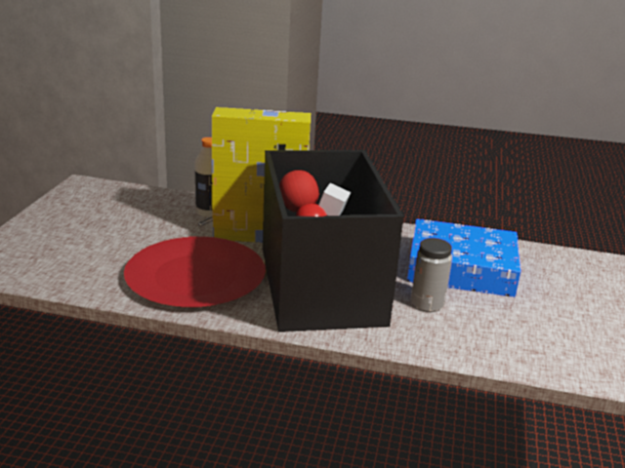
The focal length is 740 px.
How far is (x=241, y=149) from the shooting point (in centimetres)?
146.2

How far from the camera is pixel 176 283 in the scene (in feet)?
4.564

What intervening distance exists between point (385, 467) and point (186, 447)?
546 mm

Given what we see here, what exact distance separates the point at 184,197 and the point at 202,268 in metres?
0.342

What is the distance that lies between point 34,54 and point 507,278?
5.852ft

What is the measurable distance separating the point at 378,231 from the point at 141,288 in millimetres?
456

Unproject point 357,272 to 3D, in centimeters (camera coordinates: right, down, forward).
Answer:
(7.7, 6.5, 124.1)

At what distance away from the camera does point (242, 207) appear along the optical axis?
152.1 centimetres

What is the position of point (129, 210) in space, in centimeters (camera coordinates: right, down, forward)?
(-41.1, -5.4, 166.3)

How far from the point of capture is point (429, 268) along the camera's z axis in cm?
131.0

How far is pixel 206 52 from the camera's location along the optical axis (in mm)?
2754

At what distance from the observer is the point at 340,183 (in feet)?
4.866

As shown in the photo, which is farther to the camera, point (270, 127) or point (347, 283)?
point (270, 127)

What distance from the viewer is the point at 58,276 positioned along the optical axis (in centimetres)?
139.8

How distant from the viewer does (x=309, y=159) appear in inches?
57.00

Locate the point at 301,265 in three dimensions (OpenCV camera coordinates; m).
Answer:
(-0.019, 0.052, 1.218)

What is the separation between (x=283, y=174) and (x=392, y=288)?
0.343 m

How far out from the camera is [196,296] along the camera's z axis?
4.428 ft

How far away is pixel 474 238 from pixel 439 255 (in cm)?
23.1
